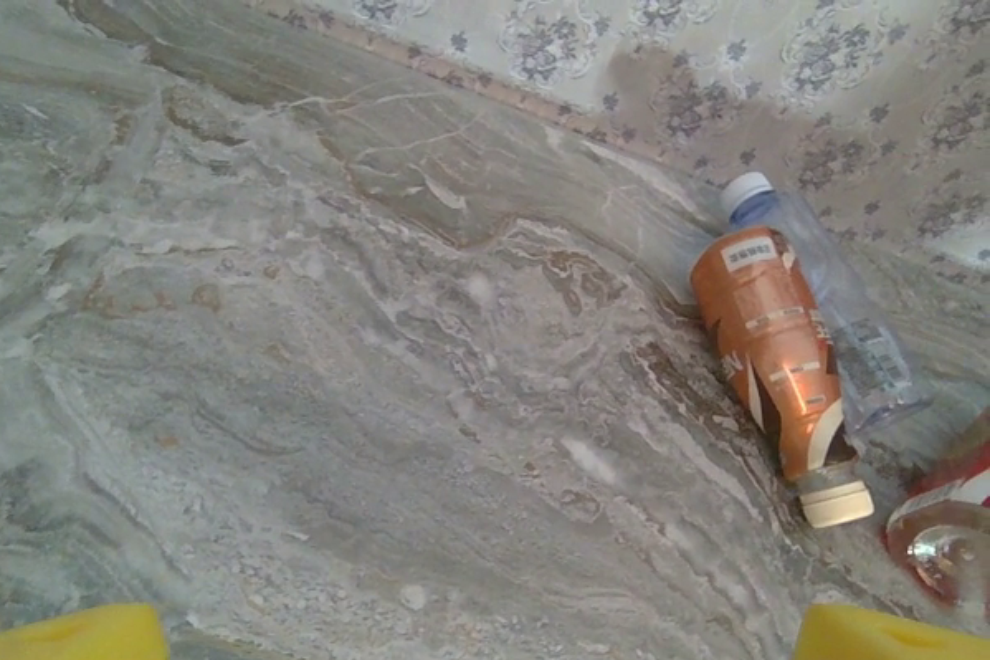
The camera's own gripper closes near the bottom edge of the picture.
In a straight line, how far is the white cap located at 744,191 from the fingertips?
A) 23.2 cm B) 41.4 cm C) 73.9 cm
B
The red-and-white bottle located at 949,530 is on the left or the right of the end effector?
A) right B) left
A
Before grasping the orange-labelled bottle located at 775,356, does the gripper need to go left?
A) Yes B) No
B
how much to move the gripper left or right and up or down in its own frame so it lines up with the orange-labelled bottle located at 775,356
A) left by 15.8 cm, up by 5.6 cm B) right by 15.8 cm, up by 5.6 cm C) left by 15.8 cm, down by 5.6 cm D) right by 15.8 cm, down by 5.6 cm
D
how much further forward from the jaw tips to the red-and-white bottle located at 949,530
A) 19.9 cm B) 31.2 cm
A
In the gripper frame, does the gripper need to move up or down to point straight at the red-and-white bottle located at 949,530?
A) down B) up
A
